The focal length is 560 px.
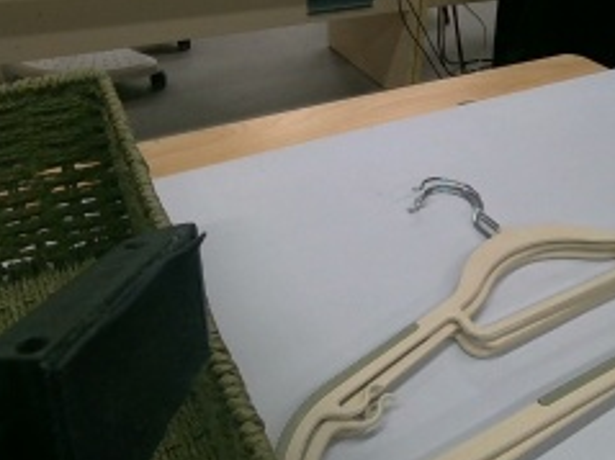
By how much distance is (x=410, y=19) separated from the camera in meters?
1.691

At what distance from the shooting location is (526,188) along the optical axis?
17.19 inches

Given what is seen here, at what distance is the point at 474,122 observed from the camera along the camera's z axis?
1.721 feet

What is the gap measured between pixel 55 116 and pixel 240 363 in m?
0.169

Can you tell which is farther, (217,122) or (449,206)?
(217,122)

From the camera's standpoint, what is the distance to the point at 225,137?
0.543 metres

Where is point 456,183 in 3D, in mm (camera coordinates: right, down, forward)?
(122, -38, 443)

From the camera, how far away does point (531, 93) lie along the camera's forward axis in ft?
1.886

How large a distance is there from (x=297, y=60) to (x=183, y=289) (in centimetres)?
216.1

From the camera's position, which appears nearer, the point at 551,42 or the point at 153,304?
the point at 153,304

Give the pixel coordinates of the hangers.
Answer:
[523, 291]

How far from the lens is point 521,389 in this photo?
29.2 cm

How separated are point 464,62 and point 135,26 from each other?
1.102 meters

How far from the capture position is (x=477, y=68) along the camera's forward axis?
6.308 ft

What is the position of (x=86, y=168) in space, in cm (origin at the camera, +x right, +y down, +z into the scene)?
(-12.8, -3.7, 35.3)

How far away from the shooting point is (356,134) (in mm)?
509

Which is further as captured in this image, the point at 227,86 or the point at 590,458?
the point at 227,86

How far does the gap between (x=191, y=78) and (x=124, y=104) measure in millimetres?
260
